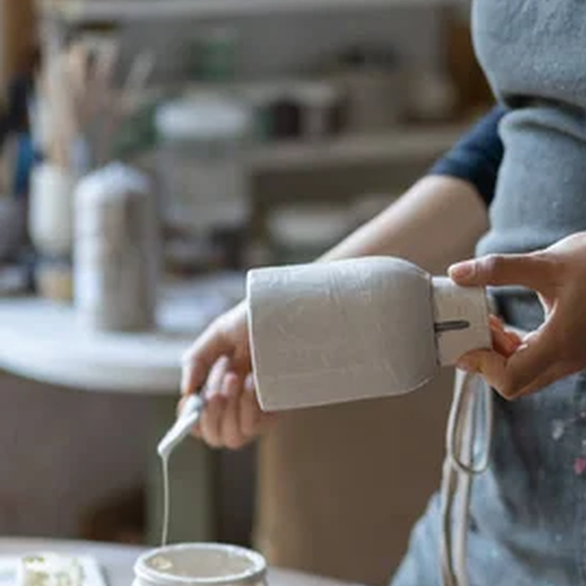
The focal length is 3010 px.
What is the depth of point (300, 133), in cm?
404.2
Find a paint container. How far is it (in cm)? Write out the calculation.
Pixel: (116, 250)
Edge pixels: (113, 166), (118, 330)
Apparent size = sqrt((118 - 113)**2 + (330 - 166)**2) = 164 px
Real size ~ 18.0 cm
Depth = focal length * real size / apparent size = 3010 * 18.0 / 164 = 330.4 cm
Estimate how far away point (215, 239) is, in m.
3.845
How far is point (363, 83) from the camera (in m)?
4.091
